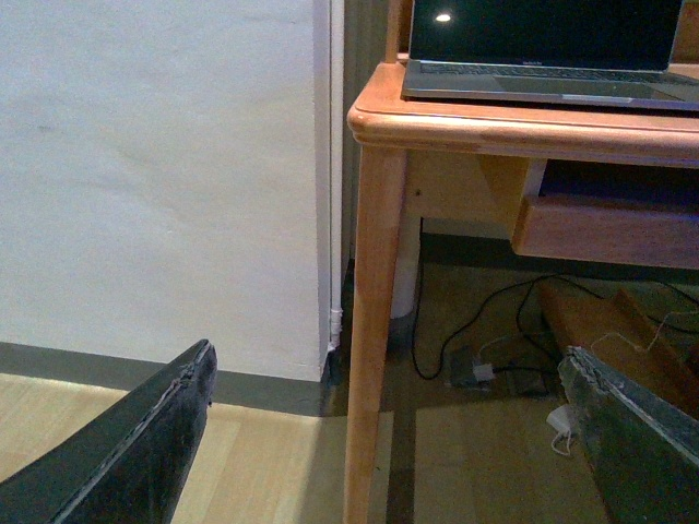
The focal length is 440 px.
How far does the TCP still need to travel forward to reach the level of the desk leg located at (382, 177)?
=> 275 mm.
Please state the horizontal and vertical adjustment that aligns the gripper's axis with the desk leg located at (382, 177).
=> Right by 20 mm, down by 47 mm.
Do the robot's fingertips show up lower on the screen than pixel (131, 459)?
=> No.
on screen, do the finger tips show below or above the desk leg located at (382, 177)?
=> Below.
